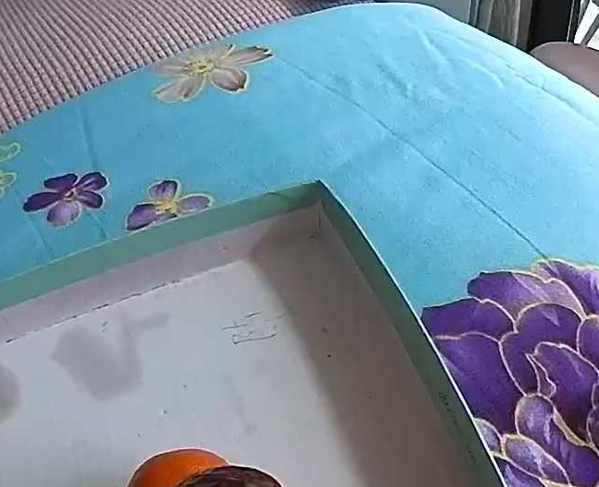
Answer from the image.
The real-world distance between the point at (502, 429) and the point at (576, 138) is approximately 190 millimetres.
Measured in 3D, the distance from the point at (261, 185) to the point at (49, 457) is 163 millimetres.
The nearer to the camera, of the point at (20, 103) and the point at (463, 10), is the point at (20, 103).
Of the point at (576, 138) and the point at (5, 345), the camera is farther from the point at (576, 138).
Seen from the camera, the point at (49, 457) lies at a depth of 185 millimetres.
